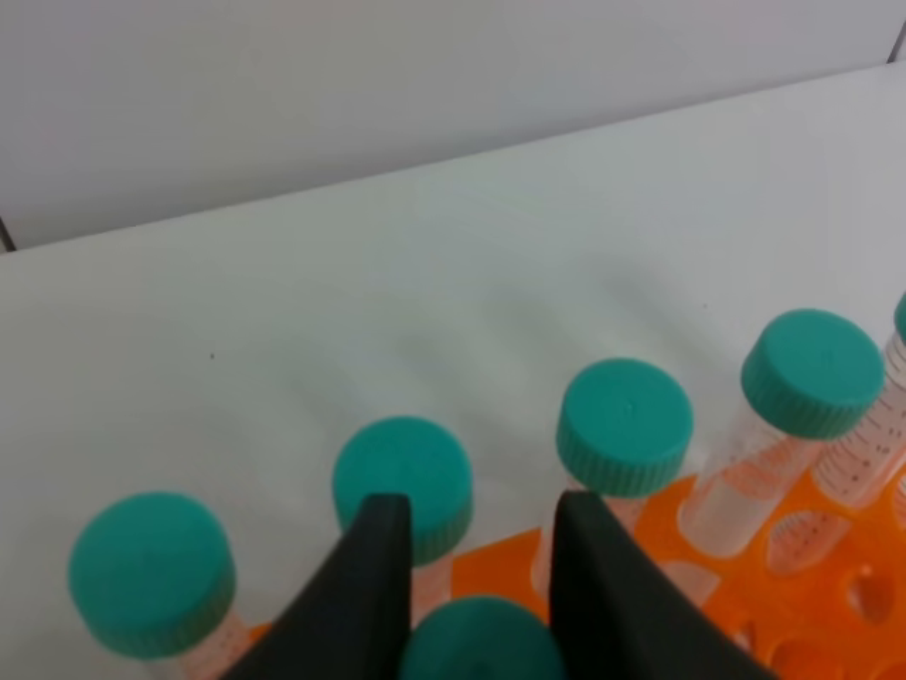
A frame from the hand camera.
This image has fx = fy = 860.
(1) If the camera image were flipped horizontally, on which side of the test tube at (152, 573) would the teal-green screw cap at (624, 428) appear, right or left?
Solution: Left
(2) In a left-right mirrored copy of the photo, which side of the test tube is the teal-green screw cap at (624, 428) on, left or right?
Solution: Left
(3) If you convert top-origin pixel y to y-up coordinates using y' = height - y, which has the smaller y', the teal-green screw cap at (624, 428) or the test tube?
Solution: The test tube
